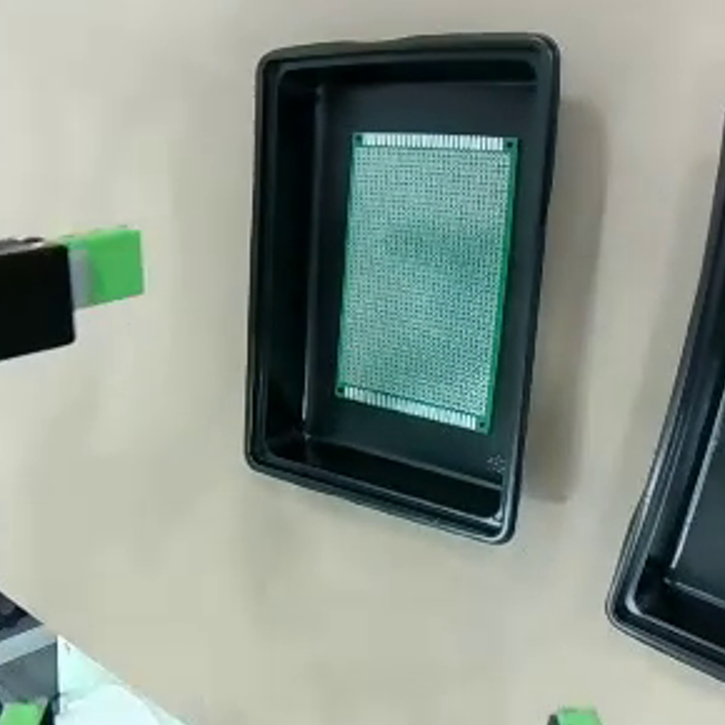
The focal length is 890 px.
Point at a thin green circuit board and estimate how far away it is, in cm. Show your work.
Location: (428, 193)
Edges: (413, 415), (436, 136)
Span in pixels = √((436 - 413)² + (415 - 136)²) = 280 px
Actual span ≈ 12.0 cm
Depth = focal length × actual span / span in pixels = 890 × 12.0 / 280 = 38.1 cm
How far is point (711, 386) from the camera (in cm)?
28.0
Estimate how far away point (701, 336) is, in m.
0.265
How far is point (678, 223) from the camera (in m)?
0.291
